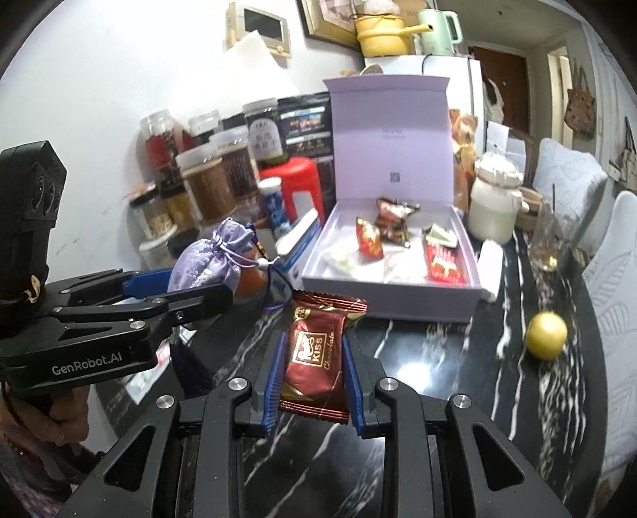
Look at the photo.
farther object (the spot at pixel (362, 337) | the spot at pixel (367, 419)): the spot at pixel (362, 337)
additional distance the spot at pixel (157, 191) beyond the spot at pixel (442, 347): 3.5 inches
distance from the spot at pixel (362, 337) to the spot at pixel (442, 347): 3.8 inches
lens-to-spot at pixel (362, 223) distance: 15.1 inches
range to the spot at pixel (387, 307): 11.2 inches
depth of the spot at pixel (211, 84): 14.4 inches
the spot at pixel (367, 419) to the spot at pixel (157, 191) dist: 16.9 inches
